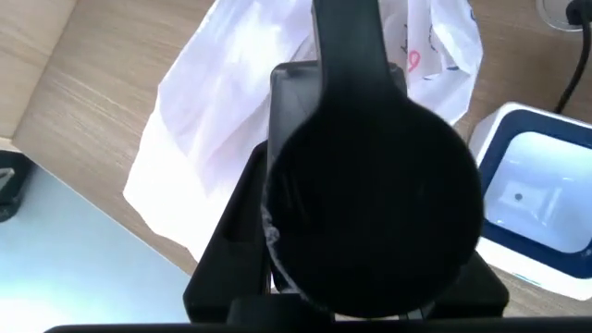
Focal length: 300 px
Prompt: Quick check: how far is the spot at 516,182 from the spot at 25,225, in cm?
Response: about 185.2 centimetres

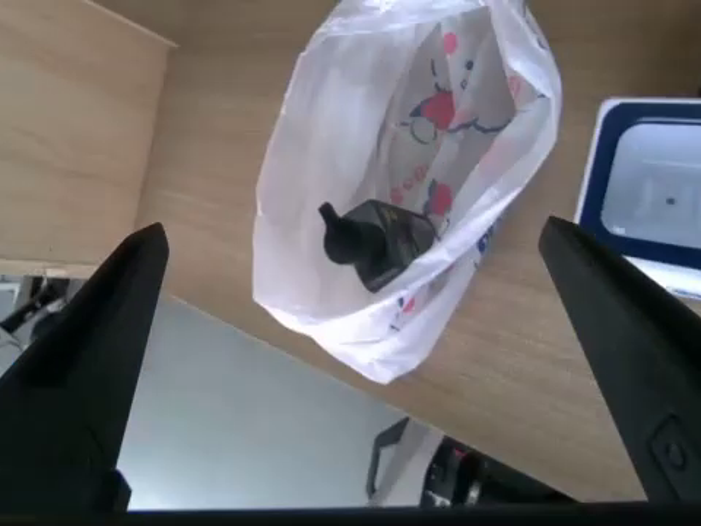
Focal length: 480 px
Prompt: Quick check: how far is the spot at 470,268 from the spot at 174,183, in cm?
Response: about 42.6 centimetres

